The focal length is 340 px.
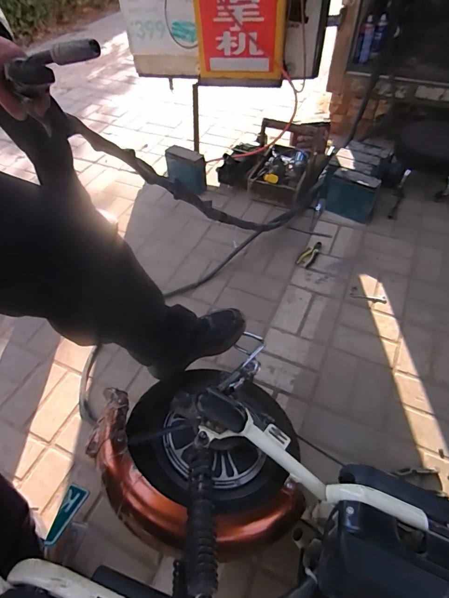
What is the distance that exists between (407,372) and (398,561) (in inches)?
23.14

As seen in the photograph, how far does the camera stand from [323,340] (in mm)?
1059

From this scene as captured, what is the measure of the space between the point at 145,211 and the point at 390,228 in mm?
1053

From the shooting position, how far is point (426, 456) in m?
0.845

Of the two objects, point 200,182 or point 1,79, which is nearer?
point 1,79

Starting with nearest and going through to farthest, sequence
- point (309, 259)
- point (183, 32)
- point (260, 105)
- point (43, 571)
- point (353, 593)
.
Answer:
point (43, 571)
point (353, 593)
point (309, 259)
point (183, 32)
point (260, 105)

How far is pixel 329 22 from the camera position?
4.621 feet

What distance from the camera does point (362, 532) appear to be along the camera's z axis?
0.515 metres

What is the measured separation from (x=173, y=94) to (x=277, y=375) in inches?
72.67

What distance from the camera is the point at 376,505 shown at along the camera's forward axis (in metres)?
0.538

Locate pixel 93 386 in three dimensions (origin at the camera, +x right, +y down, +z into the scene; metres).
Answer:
(-0.382, 0.256, 0.993)

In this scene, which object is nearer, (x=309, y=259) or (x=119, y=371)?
(x=119, y=371)

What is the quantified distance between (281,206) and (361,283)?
1.623 ft

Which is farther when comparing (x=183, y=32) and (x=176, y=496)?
(x=183, y=32)

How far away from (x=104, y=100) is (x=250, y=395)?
7.234ft

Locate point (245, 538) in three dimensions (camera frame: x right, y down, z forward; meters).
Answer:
(0.034, 0.388, 0.549)

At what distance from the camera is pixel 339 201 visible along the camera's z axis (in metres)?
1.375

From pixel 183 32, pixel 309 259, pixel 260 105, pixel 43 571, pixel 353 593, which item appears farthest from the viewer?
pixel 260 105

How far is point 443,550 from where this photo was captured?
0.509 metres

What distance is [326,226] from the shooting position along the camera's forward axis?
4.532 feet

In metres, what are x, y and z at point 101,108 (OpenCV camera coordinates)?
(-0.755, -1.176, 2.091)

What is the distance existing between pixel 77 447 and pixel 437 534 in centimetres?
80.1

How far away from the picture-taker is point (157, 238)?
146.5cm
